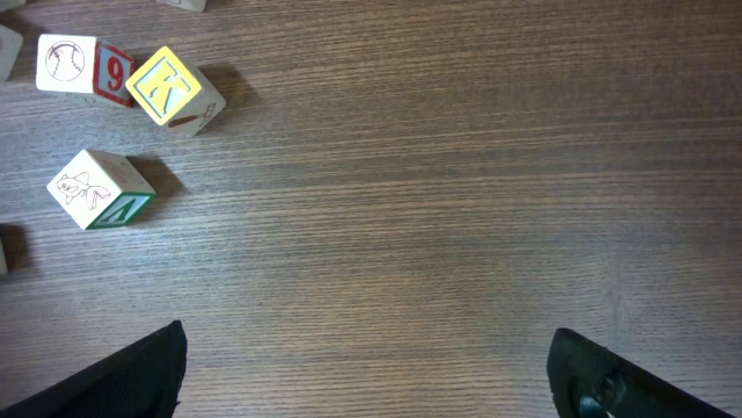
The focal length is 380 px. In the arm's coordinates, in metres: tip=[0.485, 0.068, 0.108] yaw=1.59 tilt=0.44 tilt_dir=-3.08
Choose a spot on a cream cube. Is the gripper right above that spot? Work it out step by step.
Cream cube: at (84, 67)
Where the gripper would land: (372, 272)
Offset right in the picture: about -0.149 m
Offset up in the picture: about 0.106 m
Picture right, in the arm's axes = (cos(yaw), sin(yaw)) = (cos(1.59), sin(1.59)) = (-0.019, 1.000)
Picture up, in the arm's axes = (-sin(yaw), cos(yaw)) = (-1.000, -0.019)
Move = offset right * picture right + offset up * picture up = -0.149 * (-0.019, 1.000) + 0.106 * (-1.000, -0.019) = (-0.103, -0.151) m
Goal = tip + move = (0.485, 0.068) + (-0.103, -0.151) = (0.382, -0.083) m
Distance to move = sqrt((-0.103)^2 + (-0.151)^2) = 0.183 m
Lined up (within 0.02 m)? 0.183 >= 0.02, so no
